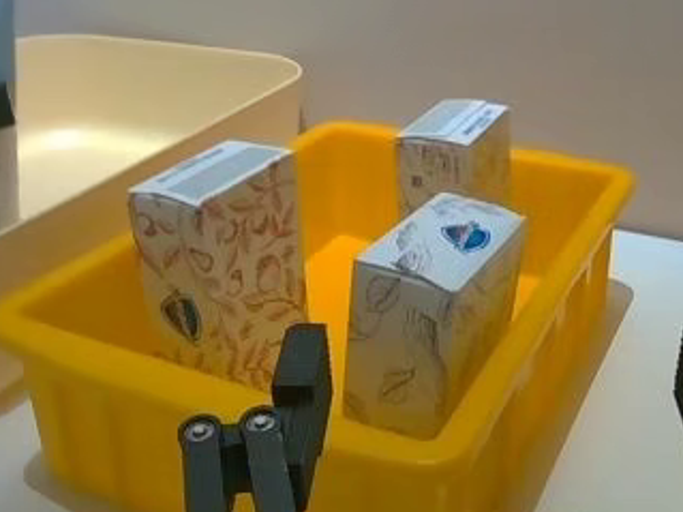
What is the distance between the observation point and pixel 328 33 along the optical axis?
55.8 cm

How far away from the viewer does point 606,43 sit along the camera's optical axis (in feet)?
1.53

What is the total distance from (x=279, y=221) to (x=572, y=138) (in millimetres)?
235

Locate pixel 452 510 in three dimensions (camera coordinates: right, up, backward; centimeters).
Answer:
(3.3, -7.5, -25.2)

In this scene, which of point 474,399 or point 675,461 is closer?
point 474,399

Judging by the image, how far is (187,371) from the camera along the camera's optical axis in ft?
0.89

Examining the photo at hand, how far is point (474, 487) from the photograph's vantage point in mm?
271

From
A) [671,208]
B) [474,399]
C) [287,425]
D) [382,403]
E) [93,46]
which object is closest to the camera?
[287,425]

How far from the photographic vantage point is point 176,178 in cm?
32.6

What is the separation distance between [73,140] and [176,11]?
12.4 cm

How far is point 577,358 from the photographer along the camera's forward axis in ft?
1.26

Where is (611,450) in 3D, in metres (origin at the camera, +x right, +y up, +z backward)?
(0.109, -0.079, -0.336)

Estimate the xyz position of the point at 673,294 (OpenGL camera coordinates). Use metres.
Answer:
(0.177, -0.021, -0.434)

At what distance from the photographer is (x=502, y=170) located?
1.305 ft

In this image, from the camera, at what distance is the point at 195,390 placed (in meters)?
0.26

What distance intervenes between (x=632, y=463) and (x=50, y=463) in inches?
8.70

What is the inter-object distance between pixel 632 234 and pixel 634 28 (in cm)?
12.4

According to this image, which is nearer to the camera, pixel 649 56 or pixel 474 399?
pixel 474 399

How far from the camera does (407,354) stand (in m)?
0.26

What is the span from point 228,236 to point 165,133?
1.092 ft

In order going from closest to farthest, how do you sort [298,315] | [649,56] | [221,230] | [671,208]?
[221,230] → [298,315] → [649,56] → [671,208]

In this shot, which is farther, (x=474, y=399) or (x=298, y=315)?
(x=298, y=315)

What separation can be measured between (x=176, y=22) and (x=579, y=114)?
0.30 m
